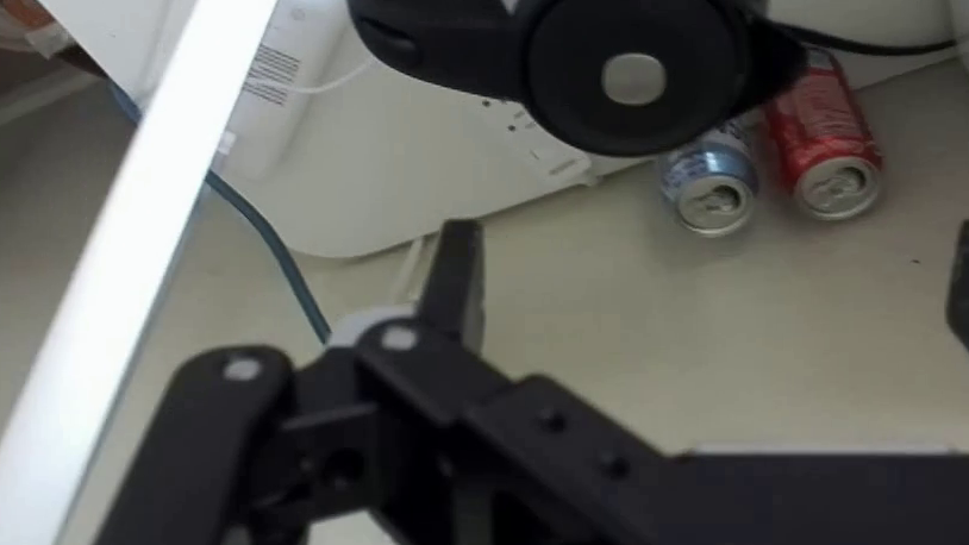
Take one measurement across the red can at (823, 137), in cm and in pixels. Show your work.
Actual size ≈ 6.2 cm
Opposite edges: (774, 160), (865, 119)
Size in pixels = √((865 − 774)² + (160 − 119)²) = 100 px
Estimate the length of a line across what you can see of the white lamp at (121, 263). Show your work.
Actual size ≈ 3.7 cm
Opposite edges: (84, 247), (164, 282)
Size in pixels = √((164 − 84)² + (282 − 247)²) = 87 px
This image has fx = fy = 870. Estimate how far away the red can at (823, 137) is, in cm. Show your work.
Depth = focal length × actual size / size in pixels = 870 × 6.2 / 100 = 53.9 cm
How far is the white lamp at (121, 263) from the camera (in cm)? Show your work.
Depth = focal length × actual size / size in pixels = 870 × 3.7 / 87 = 37.0 cm
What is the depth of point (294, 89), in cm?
63.9
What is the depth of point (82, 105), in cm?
135.6
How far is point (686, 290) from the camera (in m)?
0.58
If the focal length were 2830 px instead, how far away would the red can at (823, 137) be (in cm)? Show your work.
Depth = focal length × actual size / size in pixels = 2830 × 6.2 / 100 = 175.5 cm
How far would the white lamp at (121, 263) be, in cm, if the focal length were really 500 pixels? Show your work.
Depth = focal length × actual size / size in pixels = 500 × 3.7 / 87 = 21.3 cm
